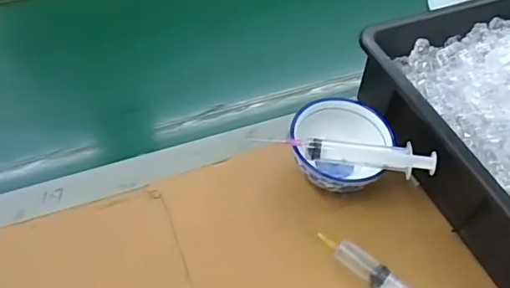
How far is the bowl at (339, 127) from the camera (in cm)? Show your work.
Endpoints: (289, 137), (394, 137)
Actual size ≈ 10.5 cm
Size in the image = 394 − 289 = 105 px
Focal length ≈ 490 px
Distance = focal length × actual size ÷ size in the image = 490 × 10.5 ÷ 105 = 49.0 cm
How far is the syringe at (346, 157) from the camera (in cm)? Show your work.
Endpoints: (252, 140), (412, 146)
Actual size ≈ 14.5 cm
Size in the image = √((412 − 252)² + (146 − 140)²) = 160 px
Distance = focal length × actual size ÷ size in the image = 490 × 14.5 ÷ 160 = 44.4 cm
